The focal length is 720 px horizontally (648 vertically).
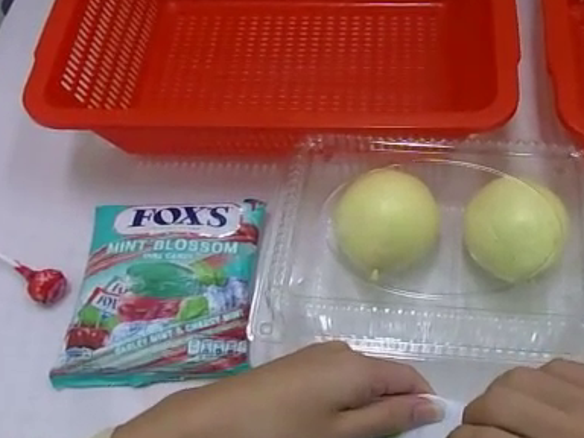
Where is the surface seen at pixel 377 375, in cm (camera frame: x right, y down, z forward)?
(4.7, 9.4, 39.4)

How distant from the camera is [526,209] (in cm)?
45.8

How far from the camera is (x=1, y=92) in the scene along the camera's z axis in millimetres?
692

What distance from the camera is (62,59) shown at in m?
0.555

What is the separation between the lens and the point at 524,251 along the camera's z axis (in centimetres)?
45.9

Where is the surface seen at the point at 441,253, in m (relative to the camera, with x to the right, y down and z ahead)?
(0.112, 0.028, 0.531)

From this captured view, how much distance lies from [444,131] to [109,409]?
1.021ft

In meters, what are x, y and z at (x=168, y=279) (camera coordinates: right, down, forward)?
(-0.086, 0.047, 0.533)

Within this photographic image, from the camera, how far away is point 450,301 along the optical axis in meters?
0.526

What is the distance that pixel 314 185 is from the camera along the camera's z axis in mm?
534

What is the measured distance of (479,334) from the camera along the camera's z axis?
0.492m

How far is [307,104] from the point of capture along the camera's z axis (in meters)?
0.625

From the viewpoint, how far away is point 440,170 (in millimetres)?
594
